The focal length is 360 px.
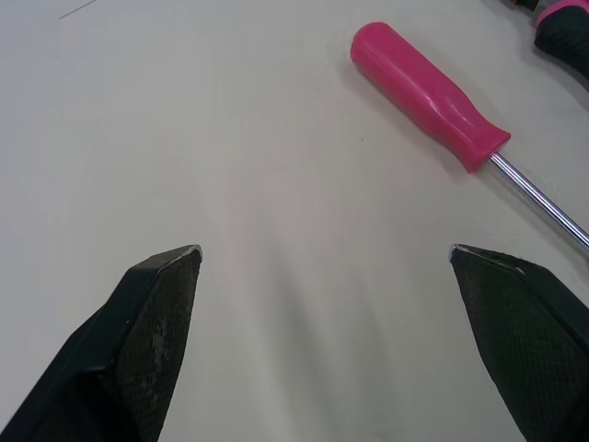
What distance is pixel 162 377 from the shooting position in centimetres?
7.0

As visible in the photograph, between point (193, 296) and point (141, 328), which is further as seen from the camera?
point (193, 296)

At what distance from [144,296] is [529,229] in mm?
148

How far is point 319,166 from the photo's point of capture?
0.563 ft

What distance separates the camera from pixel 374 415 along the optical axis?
0.442 feet

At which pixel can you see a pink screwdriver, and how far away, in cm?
(429,91), 15.8 cm

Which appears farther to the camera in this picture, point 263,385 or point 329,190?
point 329,190

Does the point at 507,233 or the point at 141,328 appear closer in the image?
the point at 141,328

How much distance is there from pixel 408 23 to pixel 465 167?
8.3cm

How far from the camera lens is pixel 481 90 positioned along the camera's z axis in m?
0.168

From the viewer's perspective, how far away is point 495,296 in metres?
0.079

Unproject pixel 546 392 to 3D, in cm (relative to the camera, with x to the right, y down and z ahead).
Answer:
(4.4, 3.0, 6.3)

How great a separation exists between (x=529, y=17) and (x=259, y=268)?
0.576ft

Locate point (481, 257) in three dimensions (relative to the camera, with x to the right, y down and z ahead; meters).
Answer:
(0.043, 0.008, 0.084)

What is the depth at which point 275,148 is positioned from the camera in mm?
179

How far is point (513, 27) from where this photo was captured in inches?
6.82

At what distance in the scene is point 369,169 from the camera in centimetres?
16.7

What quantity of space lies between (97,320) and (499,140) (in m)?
0.155
